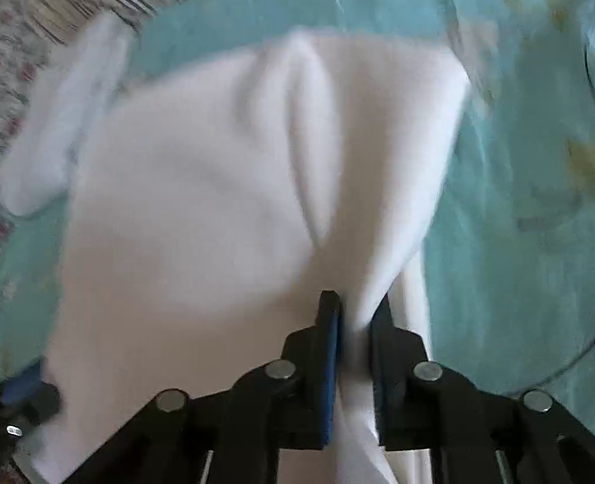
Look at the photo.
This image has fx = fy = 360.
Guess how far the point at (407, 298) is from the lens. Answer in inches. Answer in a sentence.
From where the picture was taken, the point at (407, 298) is about 5 inches away.
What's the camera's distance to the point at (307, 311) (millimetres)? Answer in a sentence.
In this image, the depth of the point at (307, 311) is roughly 124 millimetres.
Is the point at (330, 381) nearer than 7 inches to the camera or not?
Yes
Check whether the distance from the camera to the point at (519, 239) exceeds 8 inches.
No
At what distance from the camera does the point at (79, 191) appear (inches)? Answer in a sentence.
The point at (79, 191) sits 9 inches from the camera.
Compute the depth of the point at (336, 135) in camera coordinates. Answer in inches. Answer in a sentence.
In camera coordinates, the point at (336, 135) has a depth of 6 inches.
